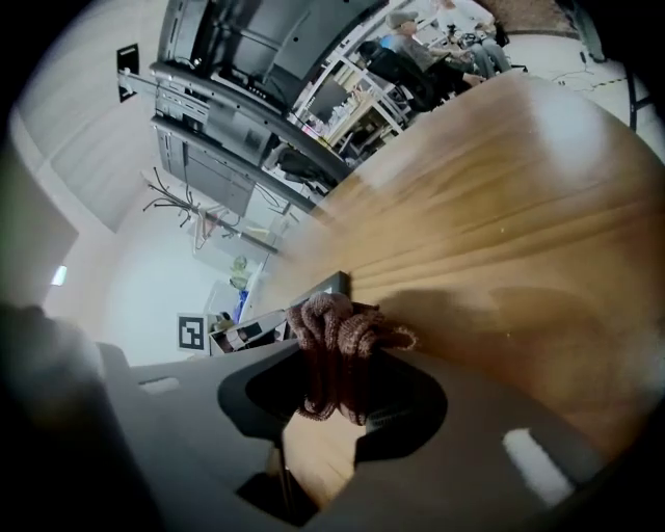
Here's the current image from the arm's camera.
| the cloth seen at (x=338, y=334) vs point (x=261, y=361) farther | the cloth seen at (x=338, y=334) |
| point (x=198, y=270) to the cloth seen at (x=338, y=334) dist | 223.9 cm |
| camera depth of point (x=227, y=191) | 69.4 cm |
